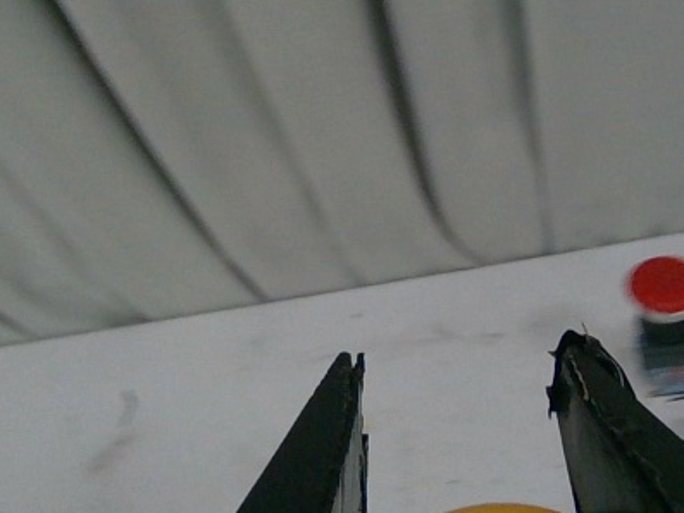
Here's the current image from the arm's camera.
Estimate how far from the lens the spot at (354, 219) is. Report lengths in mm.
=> 466
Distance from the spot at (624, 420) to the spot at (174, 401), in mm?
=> 475
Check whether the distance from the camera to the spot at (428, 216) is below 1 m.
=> yep
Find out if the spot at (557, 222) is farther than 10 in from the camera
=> yep
